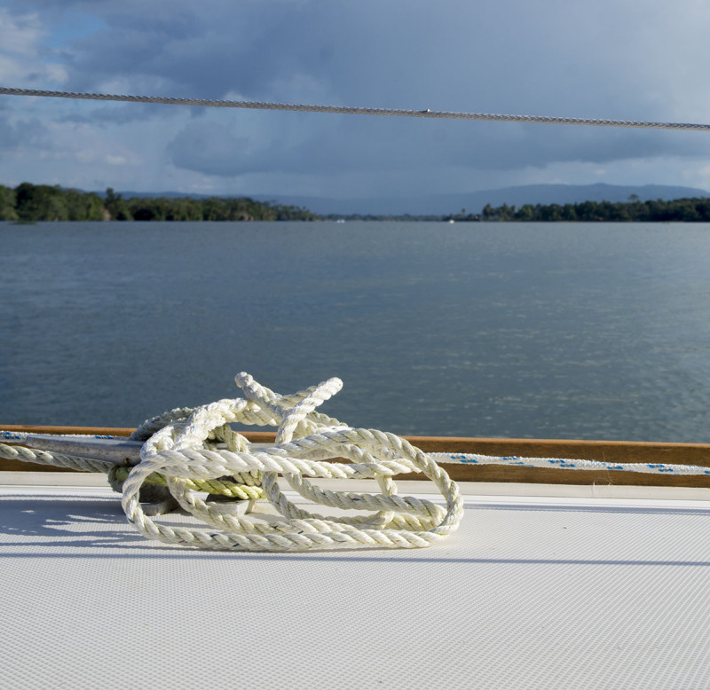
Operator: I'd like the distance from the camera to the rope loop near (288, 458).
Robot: About 96 centimeters
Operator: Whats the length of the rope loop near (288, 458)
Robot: About 30 centimeters
